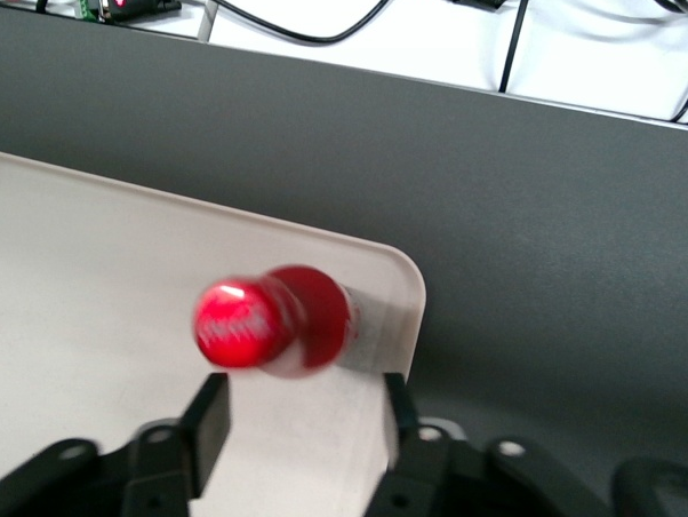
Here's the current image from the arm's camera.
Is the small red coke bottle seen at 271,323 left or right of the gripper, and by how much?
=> 0.008 metres to the left
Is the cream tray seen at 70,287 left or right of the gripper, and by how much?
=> 0.184 metres to the left
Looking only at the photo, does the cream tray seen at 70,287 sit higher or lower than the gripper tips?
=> higher
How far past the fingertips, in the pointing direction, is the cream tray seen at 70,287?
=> 0.173 metres
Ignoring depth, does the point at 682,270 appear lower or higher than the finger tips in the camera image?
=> higher
